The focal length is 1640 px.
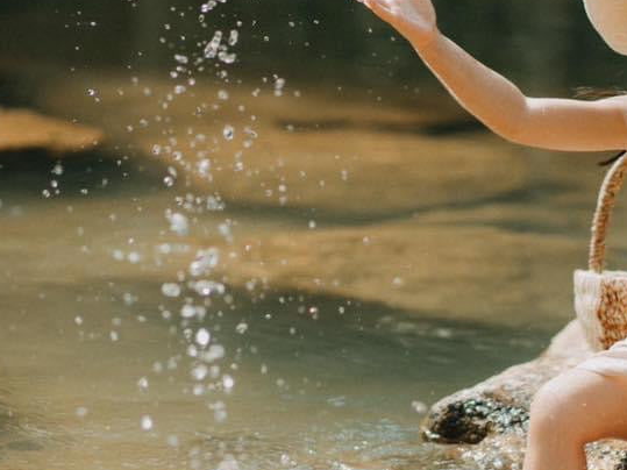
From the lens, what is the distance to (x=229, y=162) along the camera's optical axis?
6.93 m

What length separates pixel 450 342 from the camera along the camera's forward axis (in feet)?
15.2

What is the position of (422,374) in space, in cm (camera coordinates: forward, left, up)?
(434, -29, -37)

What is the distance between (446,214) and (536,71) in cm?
356

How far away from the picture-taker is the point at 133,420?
3.92 metres

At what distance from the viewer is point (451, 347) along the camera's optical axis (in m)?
4.59

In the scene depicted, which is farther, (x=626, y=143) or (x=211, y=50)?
(x=211, y=50)

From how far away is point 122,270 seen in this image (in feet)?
17.2

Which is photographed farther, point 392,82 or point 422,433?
point 392,82

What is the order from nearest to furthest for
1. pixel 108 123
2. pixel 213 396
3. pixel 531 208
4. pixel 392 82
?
1. pixel 213 396
2. pixel 531 208
3. pixel 108 123
4. pixel 392 82

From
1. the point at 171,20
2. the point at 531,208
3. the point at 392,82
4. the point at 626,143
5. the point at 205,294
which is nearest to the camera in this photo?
the point at 626,143

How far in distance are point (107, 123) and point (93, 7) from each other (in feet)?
13.7

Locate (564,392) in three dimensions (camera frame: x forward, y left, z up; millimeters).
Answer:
(3167, -485, -304)

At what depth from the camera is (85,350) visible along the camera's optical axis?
444 centimetres

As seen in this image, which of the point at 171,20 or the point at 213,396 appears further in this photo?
the point at 171,20

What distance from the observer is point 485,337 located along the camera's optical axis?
4.70 meters

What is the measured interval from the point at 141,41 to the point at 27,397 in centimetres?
654

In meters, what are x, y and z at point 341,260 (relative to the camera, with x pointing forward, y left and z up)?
(5.41, -0.09, -0.08)

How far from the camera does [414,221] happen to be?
6.01 m

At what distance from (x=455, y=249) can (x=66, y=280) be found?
135 centimetres

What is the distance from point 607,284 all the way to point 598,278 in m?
0.03

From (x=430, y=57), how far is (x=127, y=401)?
52.2 inches

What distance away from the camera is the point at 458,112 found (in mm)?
8387
